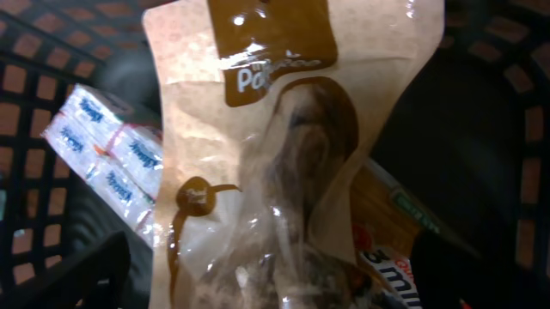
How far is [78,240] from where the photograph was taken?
0.273m

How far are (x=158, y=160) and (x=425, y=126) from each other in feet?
0.625

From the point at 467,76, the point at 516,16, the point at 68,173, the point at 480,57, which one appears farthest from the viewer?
the point at 68,173

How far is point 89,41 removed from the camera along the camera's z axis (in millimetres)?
203

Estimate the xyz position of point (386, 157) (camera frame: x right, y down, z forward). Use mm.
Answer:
(88, 3, 214)

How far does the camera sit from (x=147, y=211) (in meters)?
0.173

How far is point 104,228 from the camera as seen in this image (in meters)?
0.271

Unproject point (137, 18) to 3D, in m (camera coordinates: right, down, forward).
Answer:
(-0.091, -0.091, 0.187)

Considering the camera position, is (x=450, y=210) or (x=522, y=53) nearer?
(x=522, y=53)

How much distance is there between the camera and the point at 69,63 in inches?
8.97

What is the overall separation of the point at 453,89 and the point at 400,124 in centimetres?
4.4

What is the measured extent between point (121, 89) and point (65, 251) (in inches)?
6.56

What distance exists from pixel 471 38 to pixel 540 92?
48mm

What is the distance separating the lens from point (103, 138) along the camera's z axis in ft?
0.606

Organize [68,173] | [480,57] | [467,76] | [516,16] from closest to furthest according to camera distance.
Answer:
[516,16], [480,57], [467,76], [68,173]

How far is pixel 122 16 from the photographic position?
0.183m

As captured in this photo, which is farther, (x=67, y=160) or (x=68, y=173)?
(x=68, y=173)

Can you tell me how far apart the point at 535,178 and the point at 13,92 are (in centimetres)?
36.0

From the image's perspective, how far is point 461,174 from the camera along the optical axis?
0.199 m

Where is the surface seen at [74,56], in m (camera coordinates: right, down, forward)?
(-0.157, -0.077, 0.219)

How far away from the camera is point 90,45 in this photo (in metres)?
0.208

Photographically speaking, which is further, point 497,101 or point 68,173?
point 68,173
